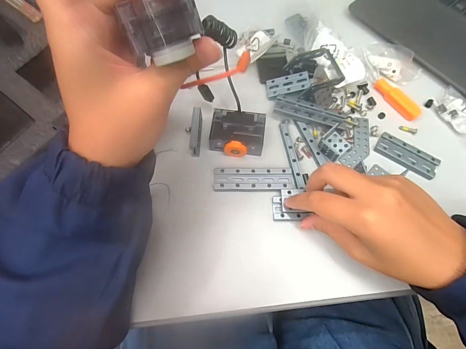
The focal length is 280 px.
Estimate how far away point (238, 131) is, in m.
0.289
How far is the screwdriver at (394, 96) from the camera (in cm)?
32.6
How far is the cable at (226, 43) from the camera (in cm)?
27.5
